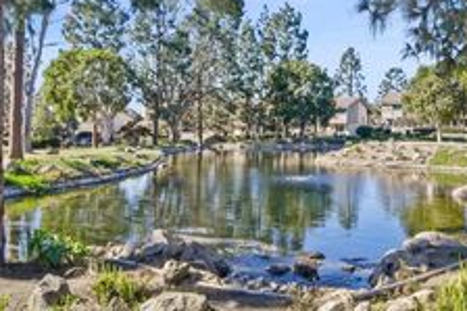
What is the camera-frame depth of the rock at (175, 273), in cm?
517.4
